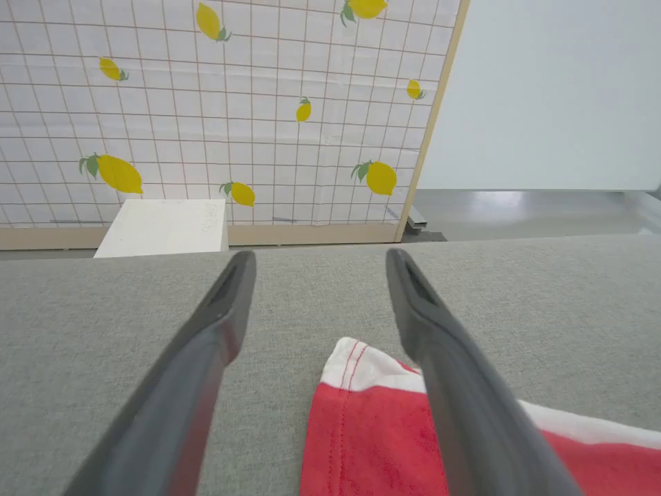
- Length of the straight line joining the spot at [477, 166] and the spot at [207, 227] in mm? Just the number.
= 846
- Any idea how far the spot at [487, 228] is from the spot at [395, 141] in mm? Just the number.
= 538
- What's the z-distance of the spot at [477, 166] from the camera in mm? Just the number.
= 1080
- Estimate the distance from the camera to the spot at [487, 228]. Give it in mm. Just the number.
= 1127
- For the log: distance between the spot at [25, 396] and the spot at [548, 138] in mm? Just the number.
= 1305
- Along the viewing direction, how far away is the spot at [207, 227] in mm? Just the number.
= 676
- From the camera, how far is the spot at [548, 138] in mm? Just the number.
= 1070
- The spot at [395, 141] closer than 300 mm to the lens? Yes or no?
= No.
